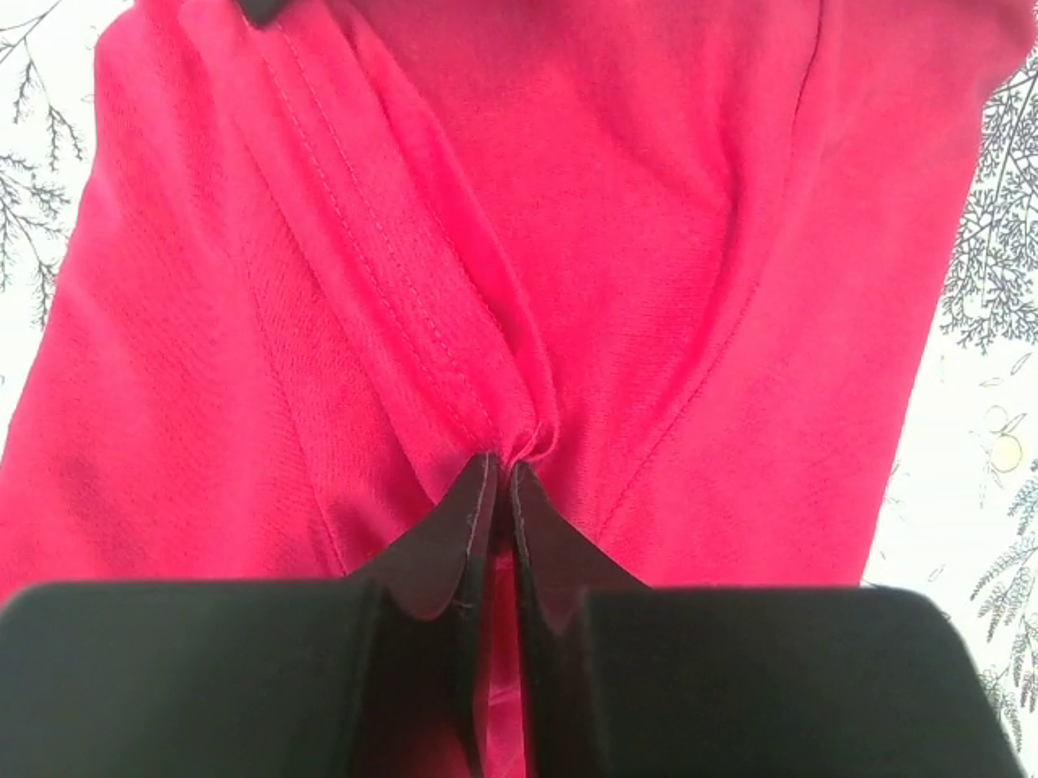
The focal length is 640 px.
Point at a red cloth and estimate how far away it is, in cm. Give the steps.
Pixel: (621, 243)
Edges: (57, 297), (936, 297)
Span in the image = 936 − 57 = 879 px
Real span ≈ 22.9 cm
Distance = focal length × real span / span in the image = 640 × 22.9 / 879 = 16.7 cm
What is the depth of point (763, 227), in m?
0.163
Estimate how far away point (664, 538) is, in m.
0.163
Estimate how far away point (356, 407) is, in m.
0.156
